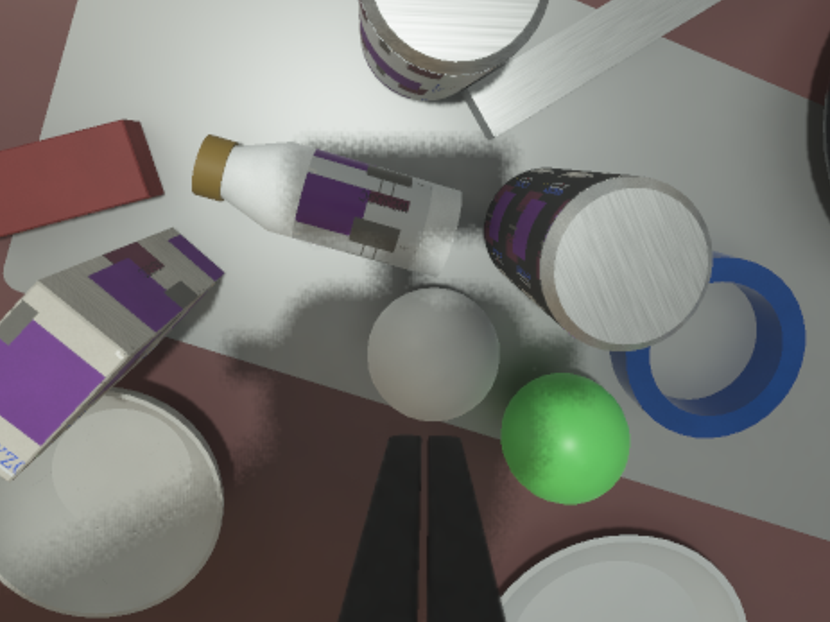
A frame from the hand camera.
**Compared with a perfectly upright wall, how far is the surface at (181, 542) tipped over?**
Roughly 38 deg

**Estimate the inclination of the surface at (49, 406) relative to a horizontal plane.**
Roughly 0 deg

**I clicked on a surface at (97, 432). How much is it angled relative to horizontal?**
Roughly 0 deg

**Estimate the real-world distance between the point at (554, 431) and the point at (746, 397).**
Roughly 130 millimeters

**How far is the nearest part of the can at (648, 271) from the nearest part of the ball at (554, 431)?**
Roughly 41 millimeters

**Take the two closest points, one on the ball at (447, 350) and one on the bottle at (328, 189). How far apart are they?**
Roughly 5 millimeters

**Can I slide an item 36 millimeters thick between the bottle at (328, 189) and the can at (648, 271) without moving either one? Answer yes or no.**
No

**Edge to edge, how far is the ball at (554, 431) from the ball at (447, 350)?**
Roughly 18 millimeters

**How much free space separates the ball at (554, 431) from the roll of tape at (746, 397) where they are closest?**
Roughly 13 millimeters

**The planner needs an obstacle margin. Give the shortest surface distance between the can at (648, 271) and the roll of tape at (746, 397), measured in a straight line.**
Roughly 29 millimeters

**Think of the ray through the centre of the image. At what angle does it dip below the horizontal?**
Roughly 75 deg

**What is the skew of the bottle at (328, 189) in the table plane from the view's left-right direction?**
Roughly 16 deg

